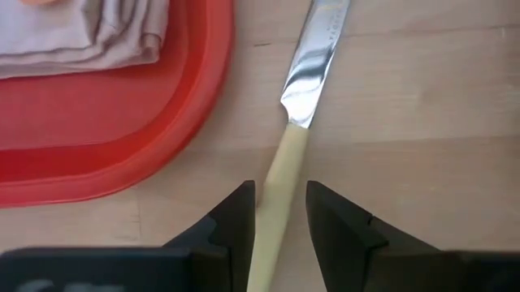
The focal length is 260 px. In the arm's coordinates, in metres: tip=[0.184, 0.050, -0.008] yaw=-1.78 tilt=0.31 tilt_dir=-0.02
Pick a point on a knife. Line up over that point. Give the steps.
Knife: pixel (322, 31)
Where the gripper would land: (285, 190)
Gap right in the picture: about 0.015 m
Gap up in the picture: about 0.065 m
Picture right, in the arm's axes = (cos(yaw), sin(yaw)) = (cos(-1.78), sin(-1.78)) = (-0.208, -0.978)
Picture up, in the arm's axes = (-sin(yaw), cos(yaw)) = (0.978, -0.208)
Move = gap right * picture right + gap up * picture up = 0.015 * (-0.208, -0.978) + 0.065 * (0.978, -0.208) = (0.060, -0.028) m
Goal = tip + move = (0.184, 0.050) + (0.060, -0.028) = (0.244, 0.022) m
Length of the move = sqrt(0.060^2 + (-0.028)^2) = 0.066 m
Lined up to begin with (within 0.02 m)? 0.066 >= 0.02, so no
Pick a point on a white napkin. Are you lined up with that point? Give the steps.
White napkin: pixel (69, 36)
Where the gripper would land: (285, 190)
Gap right in the picture: about -0.083 m
Gap up in the picture: about 0.061 m
Picture right, in the arm's axes = (cos(yaw), sin(yaw)) = (cos(-1.78), sin(-1.78)) = (-0.208, -0.978)
Picture up, in the arm's axes = (-sin(yaw), cos(yaw)) = (0.978, -0.208)
Move = gap right * picture right + gap up * picture up = -0.083 * (-0.208, -0.978) + 0.061 * (0.978, -0.208) = (0.077, 0.068) m
Goal = tip + move = (0.184, 0.050) + (0.077, 0.068) = (0.261, 0.118) m
Length of the move = sqrt(0.077^2 + 0.068^2) = 0.103 m
Lined up (within 0.02 m)? 0.103 >= 0.02, so no
